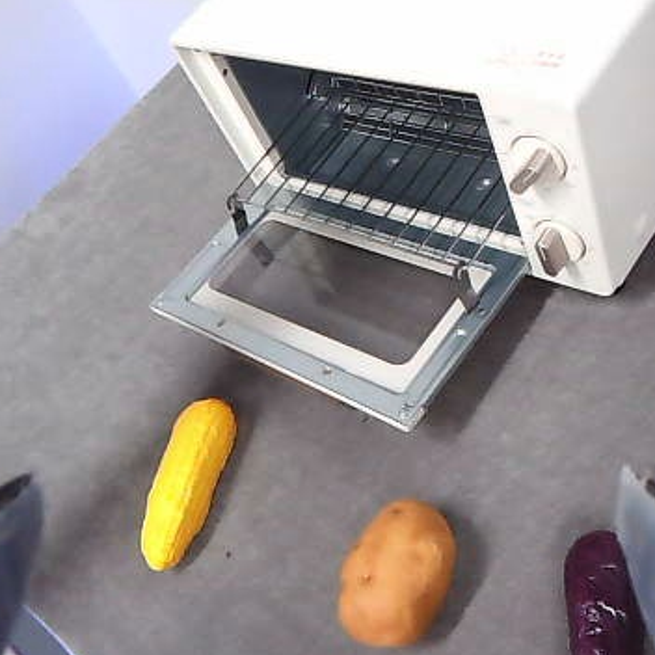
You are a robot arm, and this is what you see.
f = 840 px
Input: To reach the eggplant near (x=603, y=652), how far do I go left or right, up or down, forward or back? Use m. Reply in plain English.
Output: About 0.138 m to the right, 0.244 m down and 0.237 m forward.
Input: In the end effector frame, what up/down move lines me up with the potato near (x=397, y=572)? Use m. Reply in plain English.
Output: Nudge it 0.237 m down.
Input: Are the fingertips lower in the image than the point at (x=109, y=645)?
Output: No.
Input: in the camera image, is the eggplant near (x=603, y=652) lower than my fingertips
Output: Yes.
